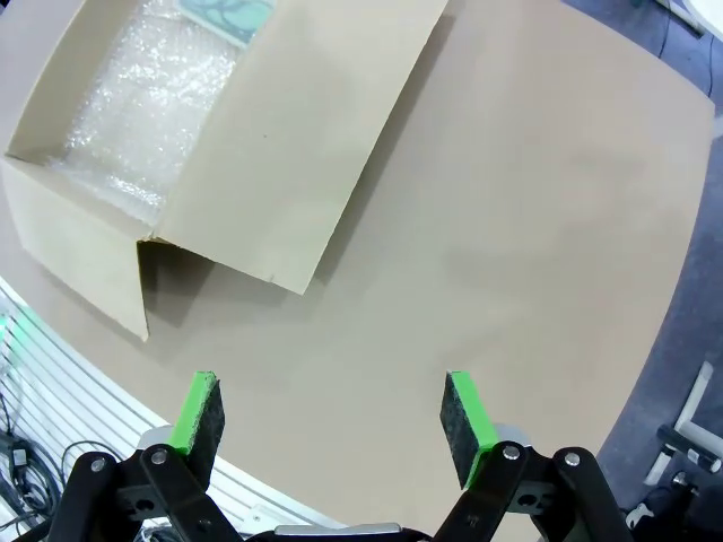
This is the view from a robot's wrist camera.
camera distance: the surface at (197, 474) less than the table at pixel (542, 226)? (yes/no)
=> Yes.
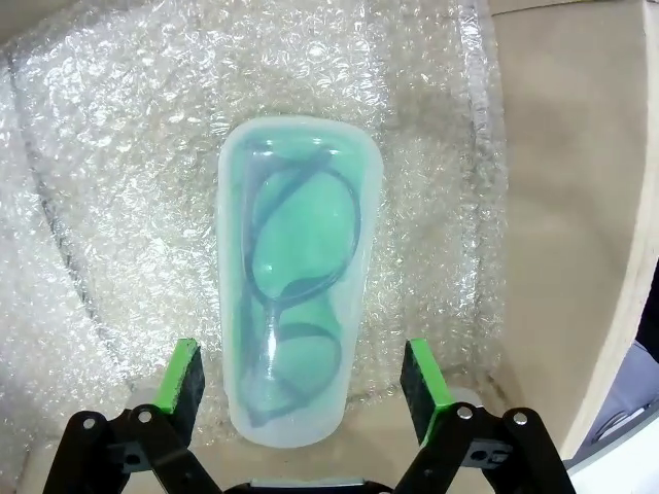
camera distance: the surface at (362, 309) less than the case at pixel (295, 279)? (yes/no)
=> No.
